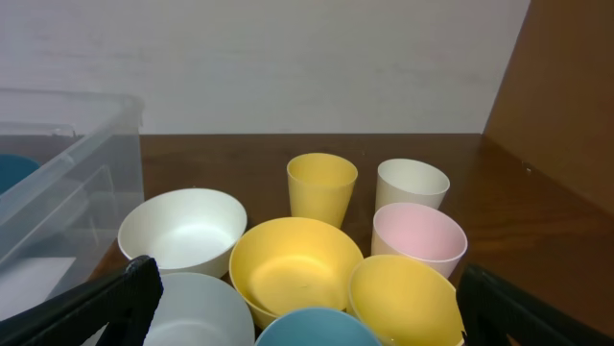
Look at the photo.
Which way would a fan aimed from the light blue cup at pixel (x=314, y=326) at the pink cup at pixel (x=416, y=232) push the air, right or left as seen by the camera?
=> right
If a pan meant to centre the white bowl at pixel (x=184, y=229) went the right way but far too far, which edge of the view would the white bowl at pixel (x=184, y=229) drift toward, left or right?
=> right
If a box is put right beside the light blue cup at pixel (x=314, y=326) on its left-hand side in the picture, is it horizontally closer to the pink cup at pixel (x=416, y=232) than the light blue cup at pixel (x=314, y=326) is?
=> no
